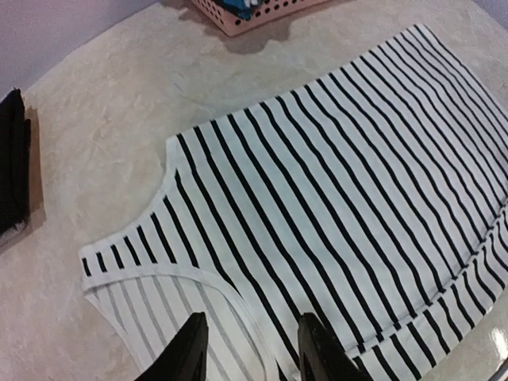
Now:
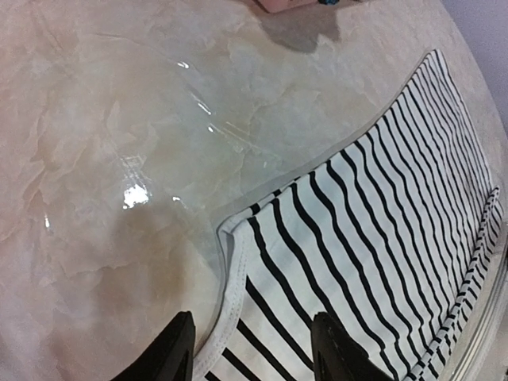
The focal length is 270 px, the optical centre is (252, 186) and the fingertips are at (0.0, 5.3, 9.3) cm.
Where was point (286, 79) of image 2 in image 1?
[233, 70]
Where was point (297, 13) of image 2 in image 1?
[255, 31]
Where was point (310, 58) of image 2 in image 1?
[256, 55]
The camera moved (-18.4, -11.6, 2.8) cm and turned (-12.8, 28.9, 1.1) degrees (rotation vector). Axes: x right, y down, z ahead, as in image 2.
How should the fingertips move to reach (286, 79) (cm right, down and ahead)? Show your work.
In image 1: (233, 70)
Lens distortion: small
With the camera's turn undone = (233, 70) rotated by (12.8, -28.9, -1.1) degrees = (56, -45)
Shift in x = 56 - 286 = -230 px
Pixels from centre = 56 - 252 = -196 px
Depth = (focal length × move right - pixels from centre × move ahead) / shift = (270 × (-18.4) - (-196) × 2.8) / (-230) = (-4968 - (-548.8)) / (-230) = -4419.2 / (-230) = 19.2 cm
Right of the camera ≈ 2.6 cm
Down from the camera ≈ -8.0 cm
From the fingertips = (right, down, depth) - fingertips = (2.6, -8.0, 19.2) - (0.0, 5.3, 9.3) = (2.6, -13.3, 9.9) cm
If I closed now, would that point be between the fingertips? no
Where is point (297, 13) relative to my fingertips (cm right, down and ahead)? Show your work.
In image 1: (255, 31)
Lens distortion: noticeable, but triangulation still works here
With the camera's turn undone = (255, 31) rotated by (12.8, -28.9, -1.1) degrees = (86, -97)
Shift in x = 86 - 297 = -211 px
Pixels from centre = 86 - 252 = -166 px
Depth = (focal length × move right - pixels from centre × move ahead) / shift = (270 × (-18.4) - (-166) × 2.8) / (-211) = (-4968 - (-464.8)) / (-211) = -4503.2 / (-211) = 21.3 cm
Right of the camera ≈ 4.2 cm
Down from the camera ≈ -16.1 cm
From the fingertips = (right, down, depth) - fingertips = (4.2, -16.1, 21.3) - (0.0, 5.3, 9.3) = (4.2, -21.4, 12.0) cm
If I closed now, would that point be between the fingertips? no
